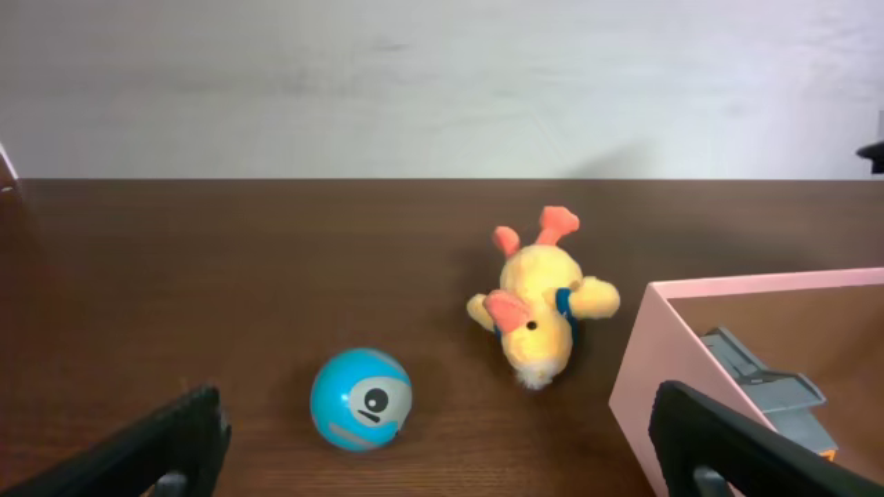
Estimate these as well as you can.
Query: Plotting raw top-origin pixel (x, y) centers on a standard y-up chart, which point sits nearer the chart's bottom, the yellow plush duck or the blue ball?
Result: the yellow plush duck
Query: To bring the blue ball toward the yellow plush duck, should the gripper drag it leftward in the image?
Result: no
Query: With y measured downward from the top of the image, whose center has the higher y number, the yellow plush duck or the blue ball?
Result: the blue ball
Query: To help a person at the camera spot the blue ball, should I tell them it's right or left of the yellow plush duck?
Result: left
